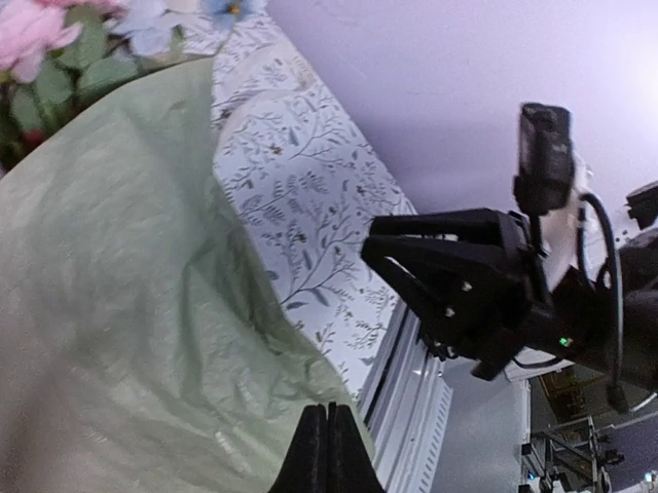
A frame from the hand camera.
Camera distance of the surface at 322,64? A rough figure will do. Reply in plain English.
Estimated at 26 inches.
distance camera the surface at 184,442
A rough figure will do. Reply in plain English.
The camera is 6 inches from the surface at 184,442.
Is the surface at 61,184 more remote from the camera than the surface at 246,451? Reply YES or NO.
NO
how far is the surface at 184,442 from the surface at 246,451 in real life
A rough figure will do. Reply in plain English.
Straight line: 2 inches.
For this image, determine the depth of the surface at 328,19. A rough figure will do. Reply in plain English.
That's 23 inches.
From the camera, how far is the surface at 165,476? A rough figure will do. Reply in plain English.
The depth is 5 inches.
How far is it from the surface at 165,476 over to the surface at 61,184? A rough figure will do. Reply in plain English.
It's about 6 inches.
